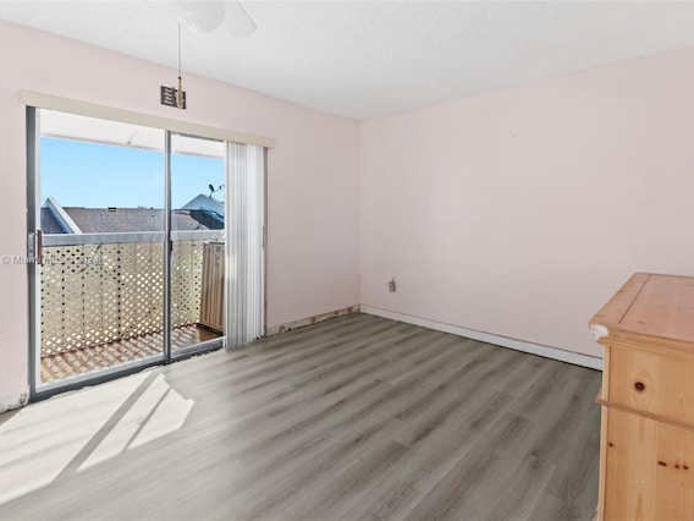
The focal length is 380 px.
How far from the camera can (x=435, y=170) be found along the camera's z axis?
168 inches

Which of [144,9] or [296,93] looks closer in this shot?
[144,9]

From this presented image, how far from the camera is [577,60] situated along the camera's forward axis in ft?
9.94

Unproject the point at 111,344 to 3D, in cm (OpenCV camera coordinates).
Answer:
(-211, 75, 328)

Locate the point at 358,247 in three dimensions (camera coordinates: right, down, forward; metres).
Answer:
(0.15, -0.17, 5.11)

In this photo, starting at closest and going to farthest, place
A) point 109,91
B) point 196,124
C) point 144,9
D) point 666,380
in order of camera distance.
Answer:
1. point 666,380
2. point 144,9
3. point 109,91
4. point 196,124

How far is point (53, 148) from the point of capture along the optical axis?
2.65 metres

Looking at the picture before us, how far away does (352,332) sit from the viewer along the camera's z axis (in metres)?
4.25

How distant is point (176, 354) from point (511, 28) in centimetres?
367

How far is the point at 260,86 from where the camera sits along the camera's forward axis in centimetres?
357

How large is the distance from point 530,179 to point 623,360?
8.65 ft

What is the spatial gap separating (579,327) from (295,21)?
3320mm

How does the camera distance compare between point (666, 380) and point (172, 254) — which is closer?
point (666, 380)

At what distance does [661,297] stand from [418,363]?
1.86m

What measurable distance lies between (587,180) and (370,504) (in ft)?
10.1

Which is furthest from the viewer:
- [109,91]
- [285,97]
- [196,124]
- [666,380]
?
[285,97]

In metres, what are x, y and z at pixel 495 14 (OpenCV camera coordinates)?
(0.91, -1.51, 2.34)

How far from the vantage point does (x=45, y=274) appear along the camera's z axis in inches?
108

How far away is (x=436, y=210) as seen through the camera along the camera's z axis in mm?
4283

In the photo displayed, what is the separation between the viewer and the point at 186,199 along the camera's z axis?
341 cm

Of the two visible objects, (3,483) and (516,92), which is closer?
(3,483)

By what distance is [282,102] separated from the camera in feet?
13.2

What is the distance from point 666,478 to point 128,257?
3.64m
